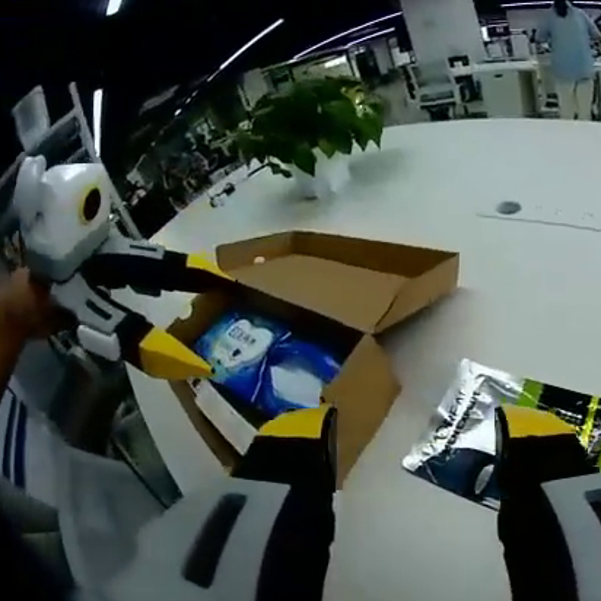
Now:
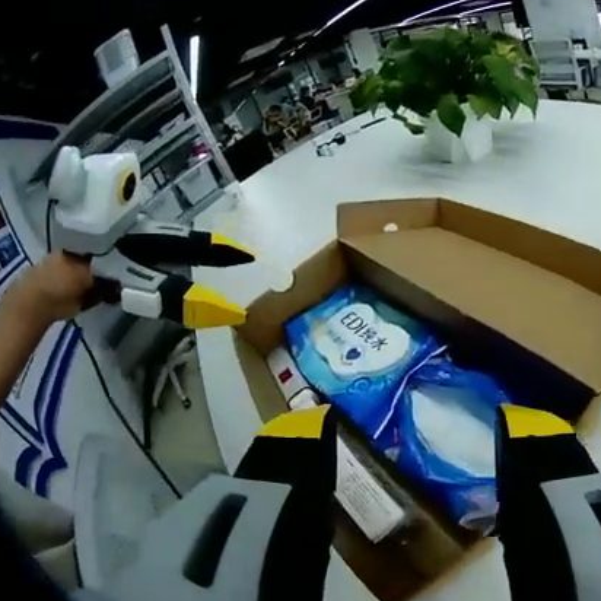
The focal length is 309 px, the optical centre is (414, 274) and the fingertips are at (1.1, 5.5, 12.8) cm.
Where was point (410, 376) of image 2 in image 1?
[268, 357]
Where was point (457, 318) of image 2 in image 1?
[291, 310]
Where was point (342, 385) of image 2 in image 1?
[230, 374]
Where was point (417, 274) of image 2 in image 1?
[273, 288]
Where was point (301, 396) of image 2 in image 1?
[206, 391]
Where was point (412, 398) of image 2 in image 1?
[271, 371]
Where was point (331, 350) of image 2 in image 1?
[223, 354]
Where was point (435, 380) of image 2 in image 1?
[284, 355]
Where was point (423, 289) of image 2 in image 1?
[277, 297]
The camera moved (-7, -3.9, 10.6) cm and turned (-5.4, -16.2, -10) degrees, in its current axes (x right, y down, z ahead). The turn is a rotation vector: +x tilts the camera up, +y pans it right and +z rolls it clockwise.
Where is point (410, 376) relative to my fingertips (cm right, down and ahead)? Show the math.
In image 1: (268, 357)
Lens distortion: large, but it mostly cancels out here
Corrected for the turn = (268, 357) rotated by (5.4, 16.2, 10) degrees = (358, 304)
Shift in y = 304 - 376 = -72 px
Pixels from centre = 304 - 274 = 30 px
Depth = (focal length * move down - pixels from centre * move ahead) / shift = (309 * (-3.9) - 30 * 10.6) / (-72) = (-1205.1 - 318) / (-72) = -1523.1 / (-72) = 21.2 cm
Right of the camera: about -0.3 cm
Down from the camera: about 7.3 cm
From the fingertips = (right, down, depth) - fingertips = (-0.3, 7.3, 21.2) - (1.1, 5.5, 12.8) = (-1.4, 1.8, 8.4) cm
Between the fingers? no
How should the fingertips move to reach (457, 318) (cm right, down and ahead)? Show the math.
In image 1: (291, 310)
Lens distortion: too large to triangulate
Depth: about 21.0 cm
Right of the camera = (x - centre x) * depth / focal length = (457 - 414) * 21.0 / 309 = 2.9 cm
Down from the camera = (y - centre y) * depth / focal length = (318 - 274) * 21.0 / 309 = 3.0 cm
From the fingertips = (right, down, depth) - fingertips = (2.9, 3.0, 21.0) - (1.1, 5.5, 12.8) = (1.8, -2.5, 8.2) cm
Between the fingers? no
